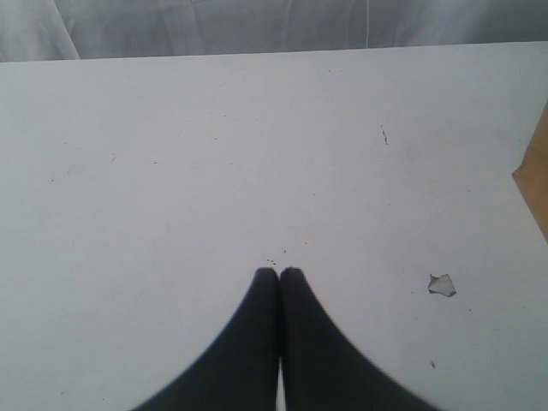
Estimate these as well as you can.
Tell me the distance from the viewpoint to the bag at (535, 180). Looks like 40 cm.
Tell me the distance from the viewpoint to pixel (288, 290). Looks like 10 cm.
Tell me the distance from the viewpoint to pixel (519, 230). Looks like 38 cm.
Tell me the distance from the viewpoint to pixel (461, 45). Looks like 69 cm.
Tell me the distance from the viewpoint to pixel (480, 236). Looks like 38 cm.
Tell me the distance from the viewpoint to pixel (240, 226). Looks like 40 cm.
